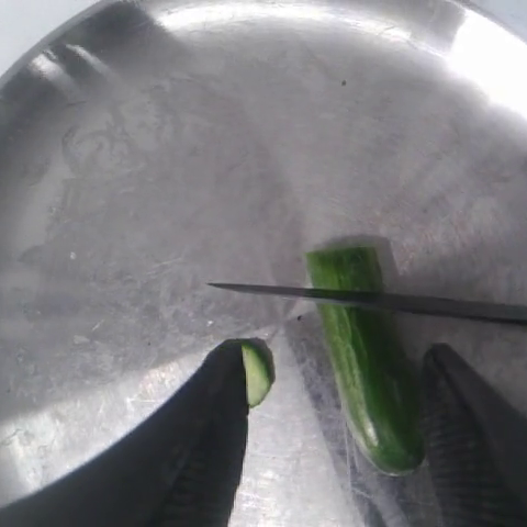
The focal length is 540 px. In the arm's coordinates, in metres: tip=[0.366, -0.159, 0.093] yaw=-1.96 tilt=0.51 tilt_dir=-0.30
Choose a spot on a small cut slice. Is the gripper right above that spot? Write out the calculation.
Small cut slice: pixel (258, 372)
Going straight down, the gripper lands at: (341, 361)
Gap right in the image ~ -0.029 m
Gap up in the image ~ -0.004 m
Image right, in the arm's axes = (cos(yaw), sin(yaw)) = (cos(-1.96), sin(-1.96)) = (-0.379, -0.925)
Image up, in the arm's axes = (-sin(yaw), cos(yaw)) = (0.925, -0.379)
Move = gap right * image right + gap up * image up = -0.029 * (-0.379, -0.925) + (-0.004) * (0.925, -0.379) = (0.007, 0.028) m
New position = tip + move = (0.366, -0.159) + (0.007, 0.028) = (0.373, -0.131) m
Distance to move = sqrt(0.007**2 + 0.028**2) = 0.029 m
Lined up (within 0.02 m)? 0.029 >= 0.02, so no
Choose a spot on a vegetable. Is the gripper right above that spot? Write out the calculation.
Vegetable: pixel (365, 363)
Going straight down, the gripper lands at: (341, 361)
Gap right in the image ~ 0.008 m
Gap up in the image ~ 0.000 m
Image right, in the arm's axes = (cos(yaw), sin(yaw)) = (cos(-1.96), sin(-1.96)) = (-0.379, -0.925)
Image up, in the arm's axes = (-sin(yaw), cos(yaw)) = (0.925, -0.379)
Move = gap right * image right + gap up * image up = 0.008 * (-0.379, -0.925) + 0.000 * (0.925, -0.379) = (-0.003, -0.007) m
New position = tip + move = (0.366, -0.159) + (-0.003, -0.007) = (0.363, -0.166) m
Distance to move = sqrt((-0.003)**2 + (-0.007)**2) = 0.008 m
Lined up (within 0.02 m)? 0.008 < 0.02, so yes
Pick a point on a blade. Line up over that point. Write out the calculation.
Blade: pixel (439, 309)
Going straight down, the gripper lands at: (341, 361)
Gap right in the image ~ 0.035 m
Gap up in the image ~ 0.018 m
Image right, in the arm's axes = (cos(yaw), sin(yaw)) = (cos(-1.96), sin(-1.96)) = (-0.379, -0.925)
Image up, in the arm's axes = (-sin(yaw), cos(yaw)) = (0.925, -0.379)
Move = gap right * image right + gap up * image up = 0.035 * (-0.379, -0.925) + 0.018 * (0.925, -0.379) = (0.003, -0.039) m
New position = tip + move = (0.366, -0.159) + (0.003, -0.039) = (0.369, -0.198) m
Distance to move = sqrt(0.003**2 + (-0.039)**2) = 0.039 m
Lined up before the move (within 0.02 m)? 0.039 >= 0.02, so no
